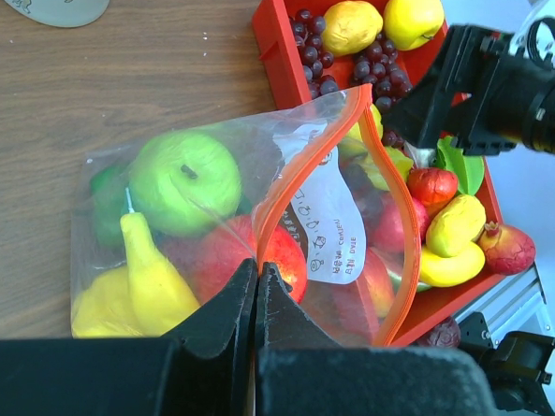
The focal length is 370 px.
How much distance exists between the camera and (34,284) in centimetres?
30.7

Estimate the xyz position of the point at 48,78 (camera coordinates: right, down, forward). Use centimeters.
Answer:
(-21.0, -11.8, 33.2)

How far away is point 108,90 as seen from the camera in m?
0.356

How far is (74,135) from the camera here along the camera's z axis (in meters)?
0.337

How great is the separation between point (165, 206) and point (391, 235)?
0.453ft

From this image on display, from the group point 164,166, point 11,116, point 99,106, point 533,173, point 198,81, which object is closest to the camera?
point 164,166

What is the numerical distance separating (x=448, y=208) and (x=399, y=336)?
164 mm

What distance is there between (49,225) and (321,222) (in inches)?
10.02

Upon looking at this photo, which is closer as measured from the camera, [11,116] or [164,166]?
[164,166]

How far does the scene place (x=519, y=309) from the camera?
640 millimetres

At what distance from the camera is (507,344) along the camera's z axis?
1.474 feet

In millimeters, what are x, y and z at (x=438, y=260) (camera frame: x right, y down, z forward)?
(193, 63, 435)

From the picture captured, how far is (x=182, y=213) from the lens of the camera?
22.4 centimetres

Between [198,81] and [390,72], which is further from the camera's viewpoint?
[390,72]

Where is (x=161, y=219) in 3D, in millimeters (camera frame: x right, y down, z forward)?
(-73, 7, 228)

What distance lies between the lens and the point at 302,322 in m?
0.088

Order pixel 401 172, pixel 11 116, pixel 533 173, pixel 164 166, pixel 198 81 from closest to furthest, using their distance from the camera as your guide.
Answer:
pixel 164 166, pixel 11 116, pixel 198 81, pixel 401 172, pixel 533 173

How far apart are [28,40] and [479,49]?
38.8cm

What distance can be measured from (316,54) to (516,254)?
1.154 ft

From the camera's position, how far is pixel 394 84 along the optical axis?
1.509 ft

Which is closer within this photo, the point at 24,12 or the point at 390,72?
the point at 24,12

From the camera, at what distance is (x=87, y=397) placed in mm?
35

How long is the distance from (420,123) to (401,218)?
16.4 cm
